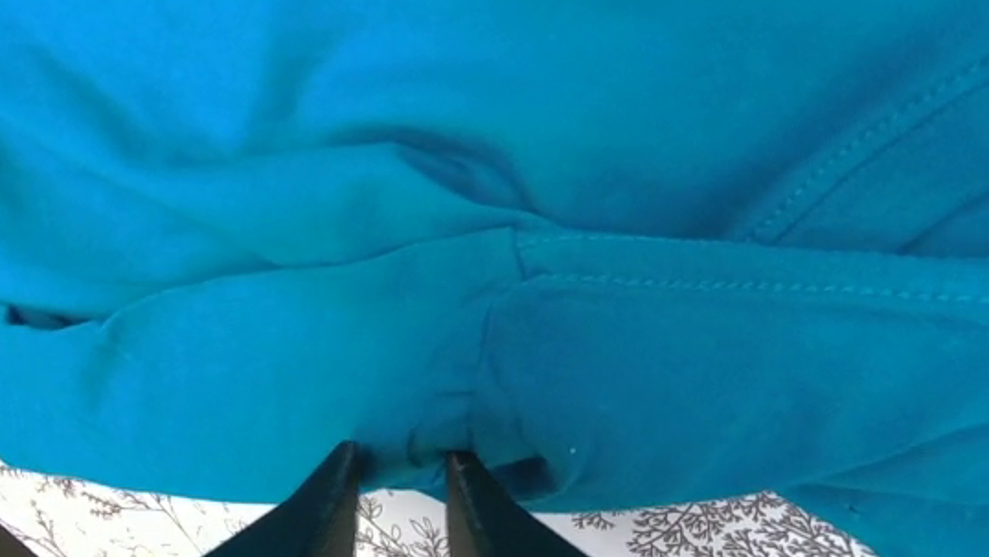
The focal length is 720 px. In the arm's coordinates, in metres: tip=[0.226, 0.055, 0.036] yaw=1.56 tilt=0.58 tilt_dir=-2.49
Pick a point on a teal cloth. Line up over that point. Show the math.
Teal cloth: at (600, 203)
Spot straight below the gripper: (415, 436)
Offset right in the picture ≈ 0.033 m
Offset up in the picture ≈ 0.052 m
Picture right, in the arm's axes = (cos(yaw), sin(yaw)) = (cos(1.56), sin(1.56)) = (0.011, 1.000)
Picture up, in the arm's axes = (-sin(yaw), cos(yaw)) = (-1.000, 0.011)
Move = offset right × picture right + offset up × picture up = 0.033 × (0.011, 1.000) + 0.052 × (-1.000, 0.011) = (-0.052, 0.034) m
Goal = tip + move = (0.226, 0.055) + (-0.052, 0.034) = (0.174, 0.089) m
Distance to move = √((-0.052)² + 0.034²) = 0.062 m
Lined up already (within 0.02 m)? 0.062 ≥ 0.02, so no
